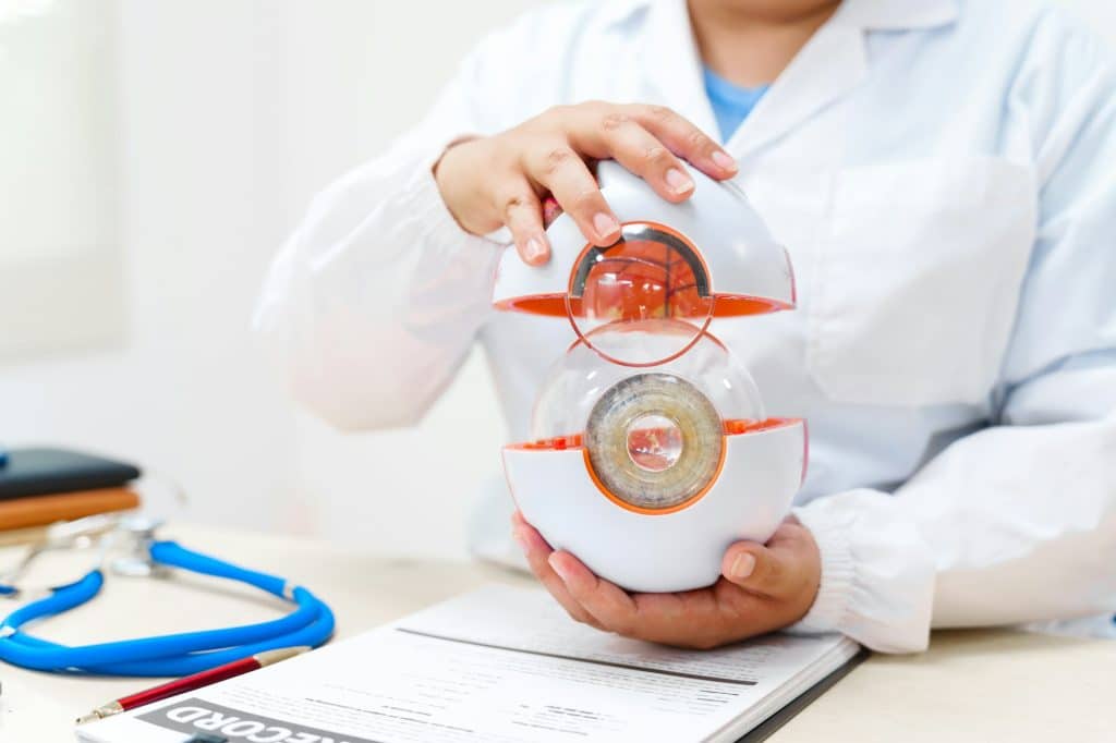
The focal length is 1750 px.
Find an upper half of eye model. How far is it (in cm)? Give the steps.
Location: (655, 265)
Edges: (495, 287), (785, 251)
Size in the image = √((785 − 495)² + (287 − 251)²) = 292 px
Physical size ≈ 14.5 cm
Distance = focal length × physical size / size in the image = 1750 × 14.5 / 292 = 86.9 cm
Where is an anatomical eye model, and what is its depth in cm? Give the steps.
Location: (654, 389)
Edges: (651, 591), (657, 195)
Size in the image = √((657 − 651)² + (591 − 195)²) = 396 px
Physical size ≈ 19.5 cm
Distance = focal length × physical size / size in the image = 1750 × 19.5 / 396 = 86.2 cm
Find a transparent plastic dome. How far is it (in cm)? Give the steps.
Location: (647, 411)
Edges: (533, 411), (763, 413)
Size in the image = √((763 − 533)² + (413 − 411)²) = 230 px
Physical size ≈ 11.2 cm
Distance = focal length × physical size / size in the image = 1750 × 11.2 / 230 = 85.2 cm
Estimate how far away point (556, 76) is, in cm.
129.7
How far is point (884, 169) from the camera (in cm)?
114.9
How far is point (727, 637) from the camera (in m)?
0.919
